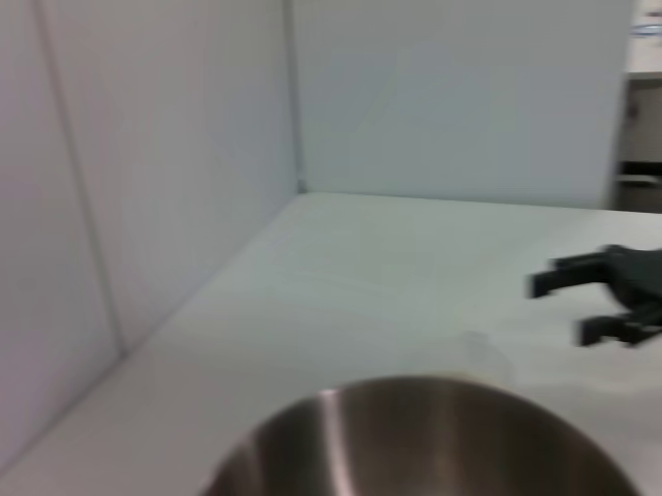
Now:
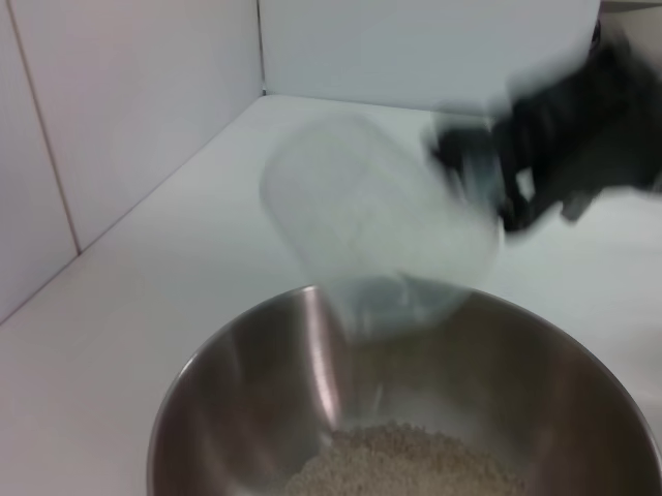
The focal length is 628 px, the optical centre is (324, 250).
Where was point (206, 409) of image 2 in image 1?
out of view
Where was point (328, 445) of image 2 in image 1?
out of view
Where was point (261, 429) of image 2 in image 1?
out of view
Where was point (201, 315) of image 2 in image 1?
[257, 421]
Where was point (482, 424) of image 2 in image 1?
out of view
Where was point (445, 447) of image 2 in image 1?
out of view
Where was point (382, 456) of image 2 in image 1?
out of view
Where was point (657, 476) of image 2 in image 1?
out of view
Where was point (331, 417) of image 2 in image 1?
out of view
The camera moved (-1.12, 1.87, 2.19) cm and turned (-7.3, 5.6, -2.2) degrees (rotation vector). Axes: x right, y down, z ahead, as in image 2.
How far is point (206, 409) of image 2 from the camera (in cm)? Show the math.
Same point in image 1: out of view, so can't triangulate
Depth by eye ≈ 31.6 cm
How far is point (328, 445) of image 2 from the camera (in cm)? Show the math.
Same point in image 1: out of view, so can't triangulate
Depth by eye ≈ 37.2 cm
